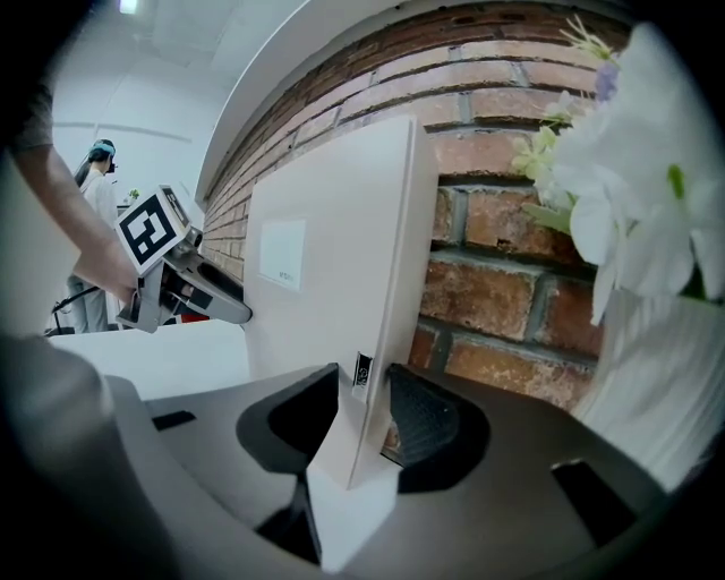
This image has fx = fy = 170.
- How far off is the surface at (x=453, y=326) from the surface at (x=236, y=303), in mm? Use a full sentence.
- The direct distance between the surface at (x=236, y=303) and the surface at (x=453, y=326) works out to 234 mm.
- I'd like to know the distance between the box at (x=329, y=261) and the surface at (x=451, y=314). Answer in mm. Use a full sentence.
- distance from the box at (x=329, y=261) to the surface at (x=451, y=314) is roughly 103 mm
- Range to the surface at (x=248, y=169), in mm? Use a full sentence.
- Along the camera's viewing axis, the surface at (x=248, y=169) is 441 mm out.
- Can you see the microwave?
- No.
